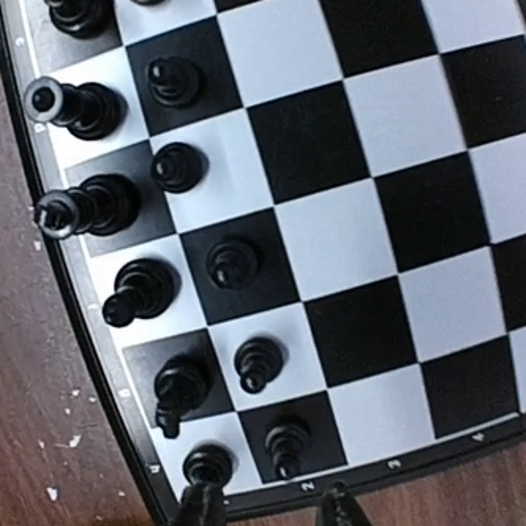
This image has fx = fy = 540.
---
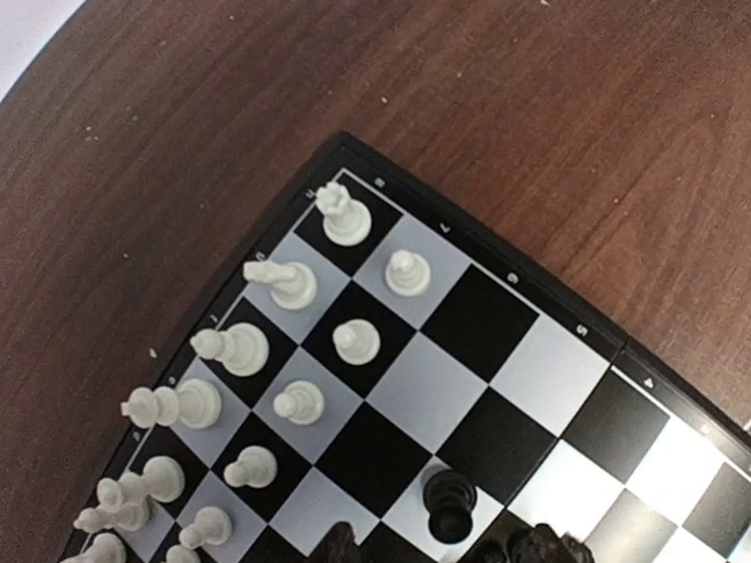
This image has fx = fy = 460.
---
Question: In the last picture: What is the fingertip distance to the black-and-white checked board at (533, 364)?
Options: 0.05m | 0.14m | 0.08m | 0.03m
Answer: 0.08m

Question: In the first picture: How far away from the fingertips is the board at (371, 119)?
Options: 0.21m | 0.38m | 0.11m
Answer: 0.11m

